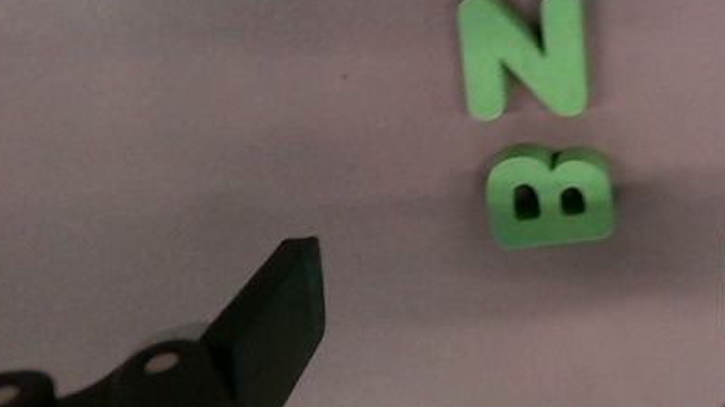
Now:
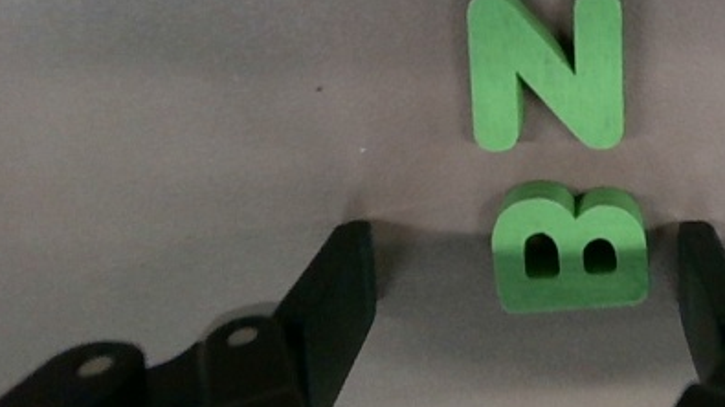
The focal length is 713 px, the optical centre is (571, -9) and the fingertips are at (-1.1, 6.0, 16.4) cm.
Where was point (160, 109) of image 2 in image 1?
[220, 95]
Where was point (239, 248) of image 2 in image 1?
[287, 206]
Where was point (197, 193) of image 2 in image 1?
[252, 162]
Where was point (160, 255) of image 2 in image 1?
[225, 213]
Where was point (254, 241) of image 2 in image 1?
[299, 199]
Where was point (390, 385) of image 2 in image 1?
[408, 311]
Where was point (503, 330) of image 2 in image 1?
[499, 263]
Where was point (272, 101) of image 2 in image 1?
[308, 87]
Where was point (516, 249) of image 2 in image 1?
[505, 198]
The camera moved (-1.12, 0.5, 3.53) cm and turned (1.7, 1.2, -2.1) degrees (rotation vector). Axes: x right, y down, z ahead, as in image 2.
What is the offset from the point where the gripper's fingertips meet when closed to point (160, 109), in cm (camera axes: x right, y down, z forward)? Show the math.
Same point in image 1: (220, 95)
Lens distortion: small
Corrected for the turn = (220, 95) rotated by (-1.7, -1.2, 2.1) degrees = (196, 104)
Shift in x = 196 - 160 = 36 px
Pixels from centre = 196 - 571 = -375 px
Depth = (focal length · move right - pixels from centre · move ahead) / shift = (713 · (-1.12) - (-375) · 3.53) / 36 = (-798.56 - (-1323.75)) / 36 = 525.19 / 36 = 14.6 cm
Right of the camera = (x - centre x) · depth / focal length = (160 - 571) · 14.6 / 713 = -8.4 cm
Down from the camera = (y - centre y) · depth / focal length = (109 - (-9)) · 14.6 / 713 = 2.4 cm
From the fingertips = (right, down, depth) - fingertips = (-8.4, 2.4, 14.6) - (-1.1, 6.0, 16.4) = (-7.3, -3.6, -1.8) cm
Between the fingers? no
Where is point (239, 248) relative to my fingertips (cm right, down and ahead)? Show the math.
Same point in image 1: (287, 206)
Lens distortion: small
Corrected for the turn = (287, 206) rotated by (-1.7, -1.2, 2.1) degrees = (259, 220)
Shift in y = 220 - 248 = -28 px
Pixels from centre = 220 - (-9) = 229 px
Depth = (focal length · move down - pixels from centre · move ahead) / shift = (713 · 0.5 - 229 · 3.53) / (-28) = (356.5 - 808.37) / (-28) = -451.87 / (-28) = 16.1 cm
Right of the camera = (x - centre x) · depth / focal length = (239 - 571) · 16.1 / 713 = -7.5 cm
Down from the camera = (y - centre y) · depth / focal length = (248 - (-9)) · 16.1 / 713 = 5.8 cm
From the fingertips = (right, down, depth) - fingertips = (-7.5, 5.8, 16.1) - (-1.1, 6.0, 16.4) = (-6.4, -0.2, -0.3) cm
Between the fingers? no
